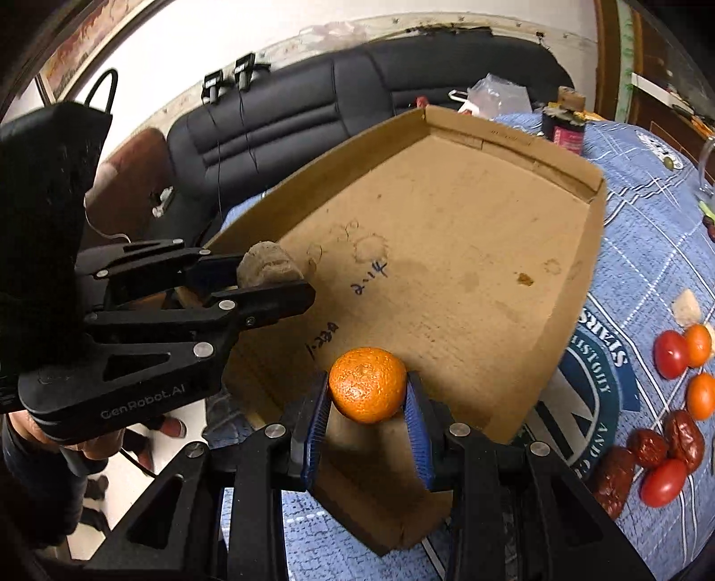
the chunk near (266,268) → the orange mandarin near (368,385) length: 72 mm
pixel (282,476) depth (from camera): 62 mm
camera depth of the chunk near (266,268): 126 mm
less depth (the orange mandarin near (368,385) vs pixel (488,225)): The orange mandarin near (368,385)
pixel (282,476) distance from pixel (488,225): 194 mm
pixel (394,262) distance from viewpoint: 174 mm
distance camera to pixel (497,169): 215 mm
range to pixel (388,359): 110 mm
